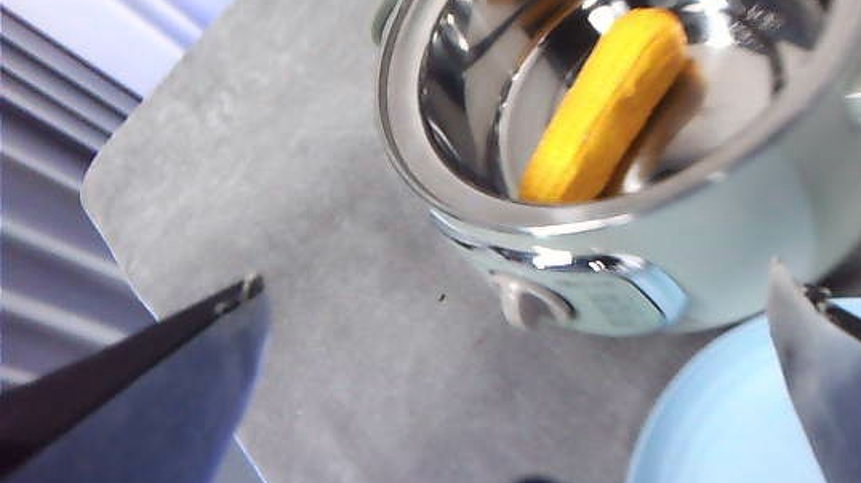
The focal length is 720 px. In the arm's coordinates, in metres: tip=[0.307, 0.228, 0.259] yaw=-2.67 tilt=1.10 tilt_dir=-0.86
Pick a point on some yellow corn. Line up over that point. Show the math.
Yellow corn: pixel (610, 101)
Going straight down, the gripper lands: below the picture
Gap right in the picture ≈ -0.020 m
Gap up in the picture ≈ 0.182 m
Picture right, in the arm's axes = (cos(yaw), sin(yaw)) = (cos(-2.67), sin(-2.67)) = (-0.891, -0.454)
Picture up, in the arm's axes = (-sin(yaw), cos(yaw)) = (0.454, -0.891)
Move = gap right · picture right + gap up · picture up = -0.020 · (-0.891, -0.454) + 0.182 · (0.454, -0.891) = (0.100, -0.153) m
Target = tip + move = (0.307, 0.228) + (0.100, -0.153) = (0.407, 0.075) m
Distance to move = √(0.100² + (-0.153)²) = 0.183 m
Lined up to begin with (within 0.02 m)? 0.183 ≥ 0.02, so no
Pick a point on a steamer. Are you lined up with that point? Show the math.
Steamer: pixel (752, 237)
Going straight down, the gripper lands: below the picture
Gap right in the picture ≈ 0.032 m
Gap up in the picture ≈ 0.088 m
Picture right, in the arm's axes = (cos(yaw), sin(yaw)) = (cos(-2.67), sin(-2.67)) = (-0.891, -0.454)
Picture up, in the arm's axes = (-sin(yaw), cos(yaw)) = (0.454, -0.891)
Move = gap right · picture right + gap up · picture up = 0.032 · (-0.891, -0.454) + 0.088 · (0.454, -0.891) = (0.011, -0.093) m
Target = tip + move = (0.307, 0.228) + (0.011, -0.093) = (0.318, 0.135) m
Distance to move = √(0.011² + (-0.093)²) = 0.094 m
Lined up (within 0.02 m)? 0.094 ≥ 0.02, so no
